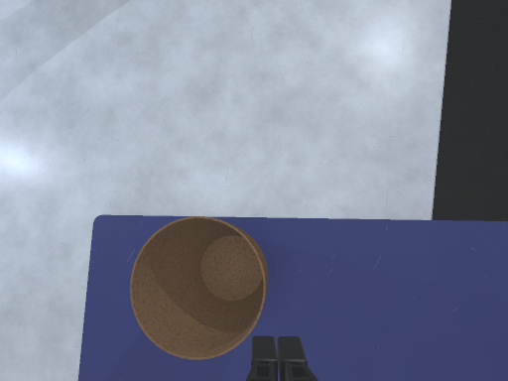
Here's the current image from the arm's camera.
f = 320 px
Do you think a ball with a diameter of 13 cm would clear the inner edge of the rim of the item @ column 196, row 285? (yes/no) no
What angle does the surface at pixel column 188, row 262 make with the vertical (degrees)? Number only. 6
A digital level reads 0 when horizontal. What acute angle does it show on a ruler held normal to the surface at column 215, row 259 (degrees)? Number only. 90
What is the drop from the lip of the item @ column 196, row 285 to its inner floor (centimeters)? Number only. 13
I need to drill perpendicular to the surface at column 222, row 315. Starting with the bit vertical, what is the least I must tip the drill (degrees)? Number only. 84
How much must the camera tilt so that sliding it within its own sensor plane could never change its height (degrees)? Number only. 10
